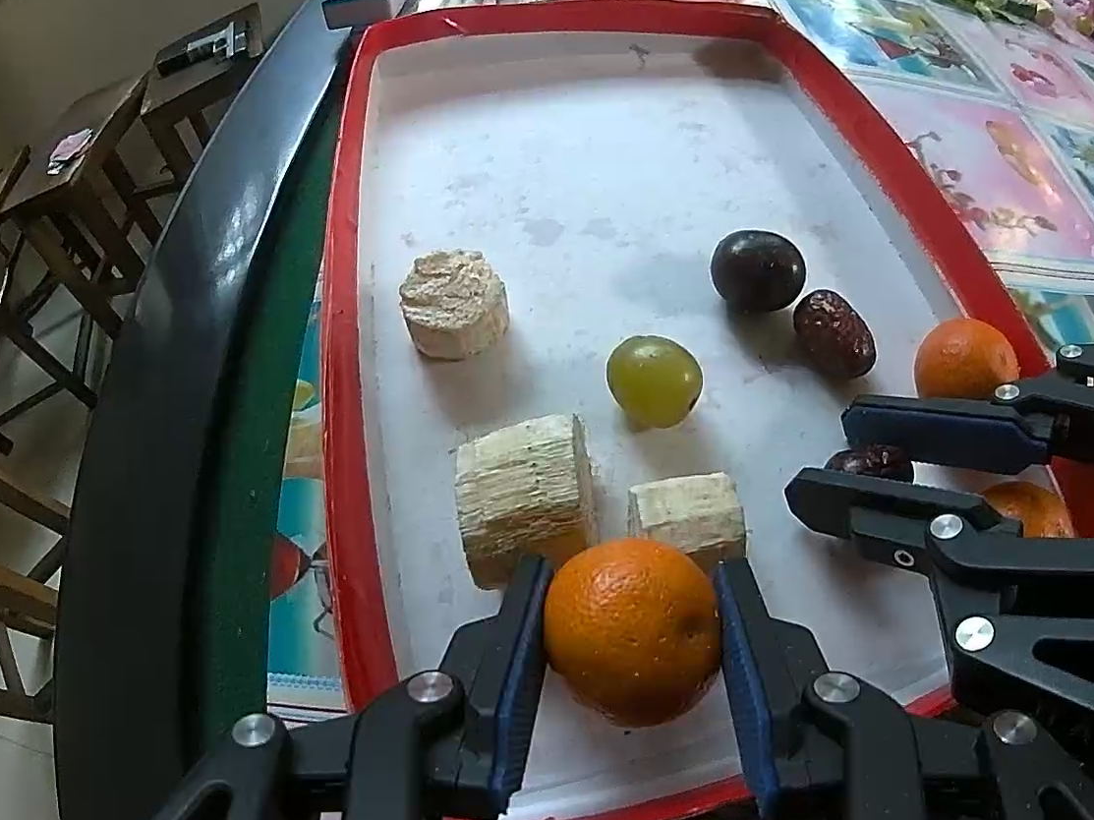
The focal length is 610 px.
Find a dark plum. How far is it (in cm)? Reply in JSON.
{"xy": [756, 270], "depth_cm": 17.5}
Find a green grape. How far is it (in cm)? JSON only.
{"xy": [653, 381], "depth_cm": 15.5}
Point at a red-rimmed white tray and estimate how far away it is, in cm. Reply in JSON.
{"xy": [346, 165], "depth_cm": 17.7}
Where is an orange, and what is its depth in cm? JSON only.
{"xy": [633, 629], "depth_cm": 9.6}
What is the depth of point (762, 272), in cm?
17.5
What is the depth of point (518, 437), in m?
0.13
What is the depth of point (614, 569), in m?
0.10
